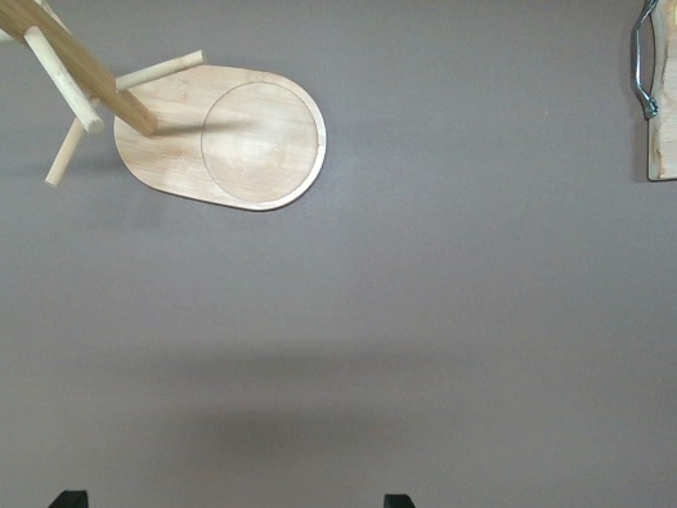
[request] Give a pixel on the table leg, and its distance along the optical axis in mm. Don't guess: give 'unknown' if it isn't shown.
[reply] unknown
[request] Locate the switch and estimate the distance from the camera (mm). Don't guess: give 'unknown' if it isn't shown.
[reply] unknown
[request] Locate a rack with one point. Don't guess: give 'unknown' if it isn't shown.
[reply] <228, 134>
